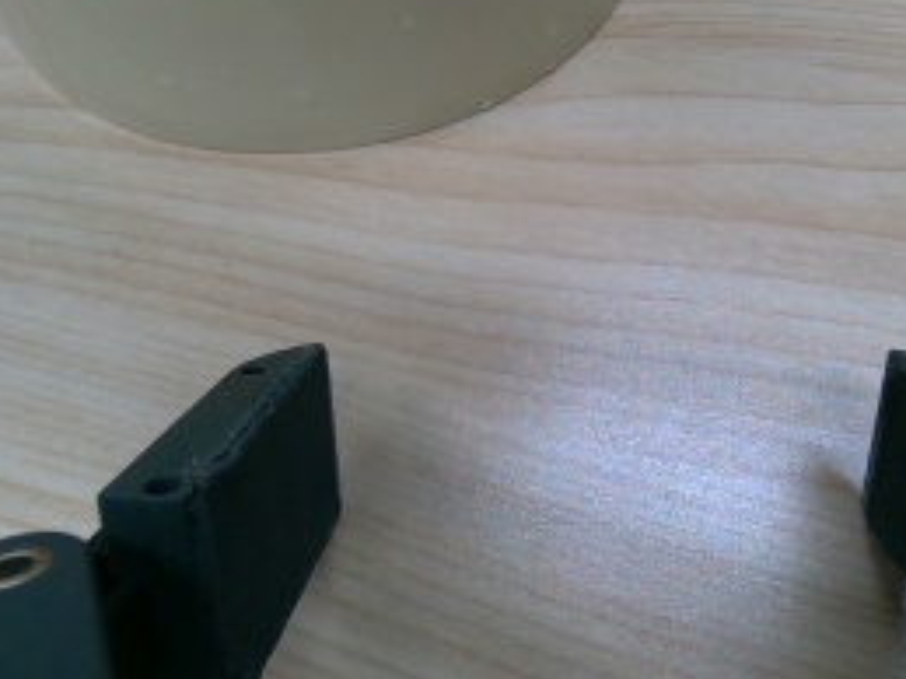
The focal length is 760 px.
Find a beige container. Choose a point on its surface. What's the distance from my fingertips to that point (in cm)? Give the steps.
Where the fingertips would meet: at (600, 415), depth: about 11.2 cm
Beige container: at (267, 50), depth: about 11.4 cm
Forward = object depth - fingertip depth = 11.4 - 11.2 = 0.2 cm
Right of the fingertips: about -5.0 cm
Down from the fingertips: about -5.5 cm
Distance = sqrt(forward^2 + right^2 + down^2) = sqrt(0.2^2 + (-5.0)^2 + (-5.5)^2) = 7.4 cm
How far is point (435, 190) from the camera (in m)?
0.129
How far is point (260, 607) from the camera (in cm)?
7.1
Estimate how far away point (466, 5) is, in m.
0.118
